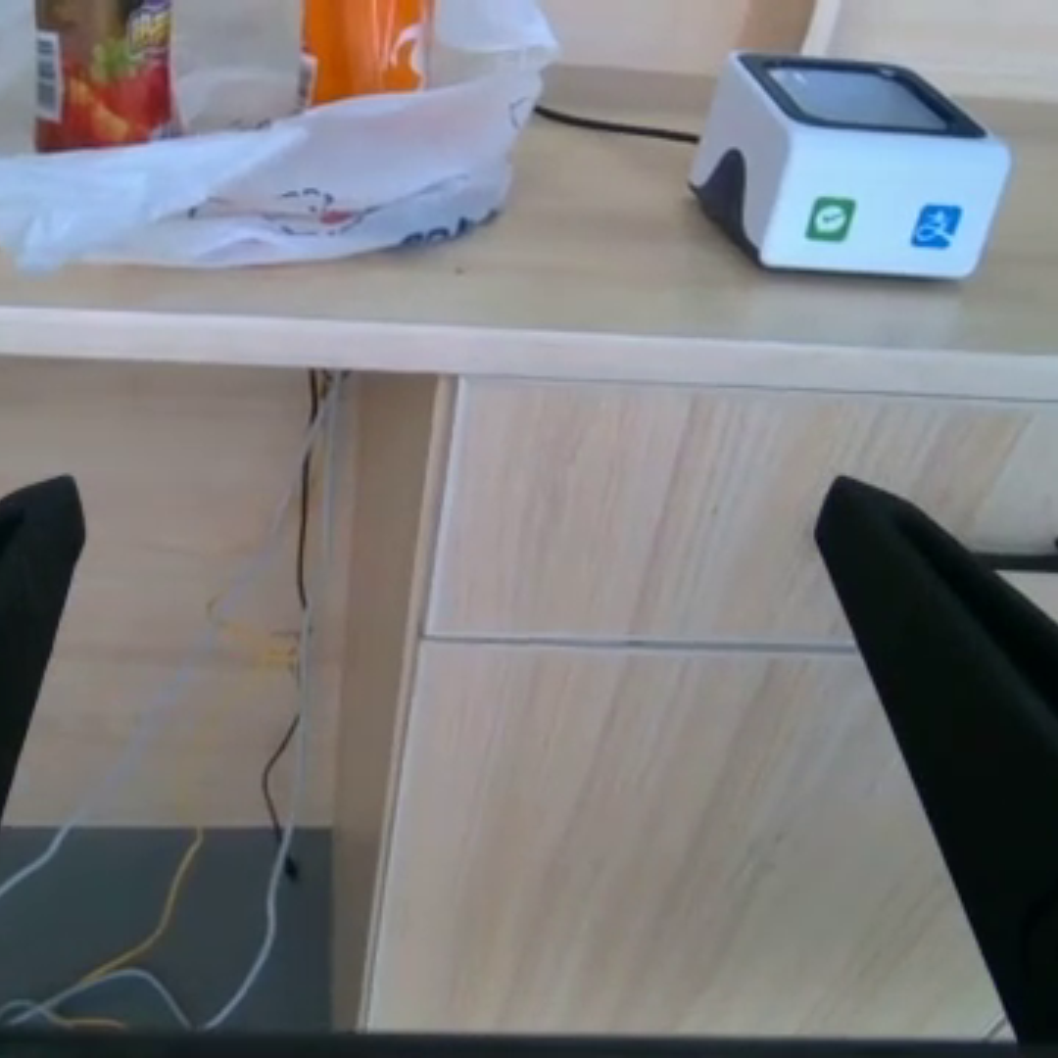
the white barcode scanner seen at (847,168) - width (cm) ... 13.1
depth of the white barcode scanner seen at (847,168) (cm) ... 38.4
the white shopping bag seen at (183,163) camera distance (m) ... 0.306
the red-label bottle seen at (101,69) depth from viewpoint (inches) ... 14.9
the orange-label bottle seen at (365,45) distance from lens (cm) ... 41.8
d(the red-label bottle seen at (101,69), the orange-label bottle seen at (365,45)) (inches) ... 4.5
